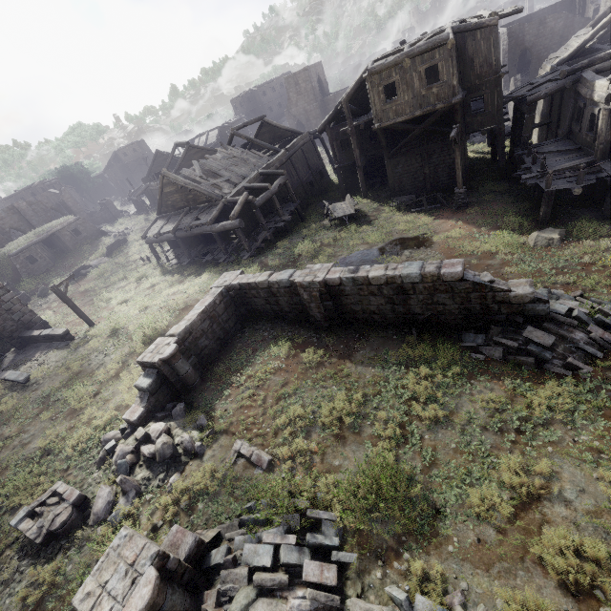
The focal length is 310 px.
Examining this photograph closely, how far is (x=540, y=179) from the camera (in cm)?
1539

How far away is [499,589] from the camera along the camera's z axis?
16.9ft

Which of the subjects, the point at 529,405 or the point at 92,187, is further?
the point at 92,187

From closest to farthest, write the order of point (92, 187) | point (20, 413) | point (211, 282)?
point (20, 413) → point (211, 282) → point (92, 187)

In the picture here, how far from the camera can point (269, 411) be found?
10.1 metres

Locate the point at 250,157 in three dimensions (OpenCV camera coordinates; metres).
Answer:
(-4.85, -13.11, 26.98)

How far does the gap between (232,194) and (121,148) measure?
67.9 metres

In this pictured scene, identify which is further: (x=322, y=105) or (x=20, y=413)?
(x=322, y=105)

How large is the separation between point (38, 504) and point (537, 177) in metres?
24.2

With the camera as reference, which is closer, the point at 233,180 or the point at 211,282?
the point at 211,282

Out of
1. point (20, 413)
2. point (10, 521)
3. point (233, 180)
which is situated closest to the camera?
point (10, 521)

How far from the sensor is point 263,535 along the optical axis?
22.4ft

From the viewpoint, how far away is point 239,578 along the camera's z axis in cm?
621

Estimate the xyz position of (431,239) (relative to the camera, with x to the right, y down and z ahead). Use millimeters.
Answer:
(7110, -3730, 17172)

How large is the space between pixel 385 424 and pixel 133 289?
22.6 m

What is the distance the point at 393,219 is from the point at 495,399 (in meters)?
15.2

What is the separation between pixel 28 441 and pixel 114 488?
21.4 feet

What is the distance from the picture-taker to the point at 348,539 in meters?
6.73

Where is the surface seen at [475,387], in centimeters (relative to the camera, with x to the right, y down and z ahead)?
(494, 237, 886)

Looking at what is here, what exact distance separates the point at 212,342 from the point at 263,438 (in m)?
5.74

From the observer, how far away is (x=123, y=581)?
18.4 feet

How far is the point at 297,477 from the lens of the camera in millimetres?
8148

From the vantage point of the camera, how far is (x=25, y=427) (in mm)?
13125
